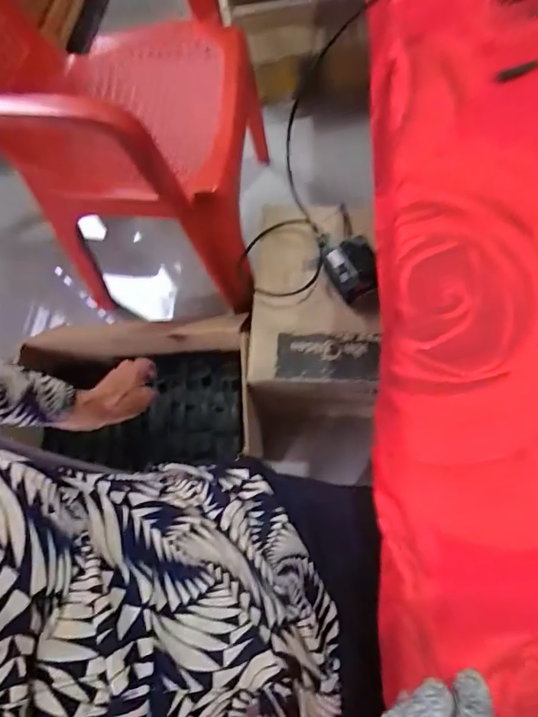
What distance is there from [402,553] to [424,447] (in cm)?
7.3

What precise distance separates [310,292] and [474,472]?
0.464 metres

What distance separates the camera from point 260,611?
12.10 inches

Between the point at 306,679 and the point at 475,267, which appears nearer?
the point at 306,679

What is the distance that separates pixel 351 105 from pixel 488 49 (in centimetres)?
83.5

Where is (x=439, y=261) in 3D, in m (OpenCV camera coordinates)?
(0.144, -0.081, 0.371)

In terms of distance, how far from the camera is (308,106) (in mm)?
1216

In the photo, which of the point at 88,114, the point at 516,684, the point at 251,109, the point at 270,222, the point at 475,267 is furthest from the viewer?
the point at 251,109

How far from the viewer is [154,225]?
1.808m

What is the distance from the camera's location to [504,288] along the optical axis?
352 mm

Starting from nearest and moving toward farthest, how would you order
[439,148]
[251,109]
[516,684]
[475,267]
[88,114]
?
[516,684] < [475,267] < [439,148] < [88,114] < [251,109]

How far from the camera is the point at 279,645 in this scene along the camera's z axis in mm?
306

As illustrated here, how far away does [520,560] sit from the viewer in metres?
0.275

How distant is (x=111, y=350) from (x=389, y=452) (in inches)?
22.00

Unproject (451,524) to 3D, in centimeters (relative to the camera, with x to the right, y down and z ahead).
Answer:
(12.0, 10.9, 29.3)

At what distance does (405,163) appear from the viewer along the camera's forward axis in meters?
0.423

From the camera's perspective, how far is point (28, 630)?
228mm

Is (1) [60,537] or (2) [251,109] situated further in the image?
(2) [251,109]

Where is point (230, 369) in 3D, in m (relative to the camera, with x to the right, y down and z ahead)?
(-0.057, 0.017, 0.758)

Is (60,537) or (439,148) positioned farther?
(439,148)

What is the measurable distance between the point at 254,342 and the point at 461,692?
20.82 inches

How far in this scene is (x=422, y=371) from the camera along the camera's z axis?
0.342 m

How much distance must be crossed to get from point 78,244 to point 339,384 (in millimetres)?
497
